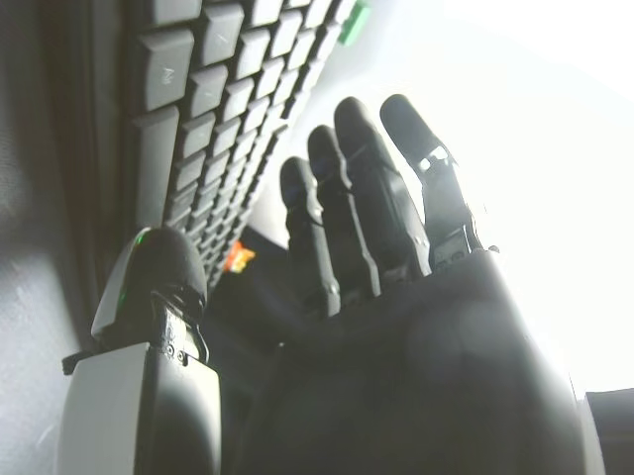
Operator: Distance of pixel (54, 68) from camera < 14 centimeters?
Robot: yes
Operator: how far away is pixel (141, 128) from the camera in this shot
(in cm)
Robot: 9.3 centimeters
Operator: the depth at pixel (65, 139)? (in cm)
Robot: 9.4 centimeters
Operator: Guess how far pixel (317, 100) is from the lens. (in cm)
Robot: 45.2 centimeters
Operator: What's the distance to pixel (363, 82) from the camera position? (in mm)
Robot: 427 millimeters
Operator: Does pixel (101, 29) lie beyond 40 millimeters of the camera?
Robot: yes
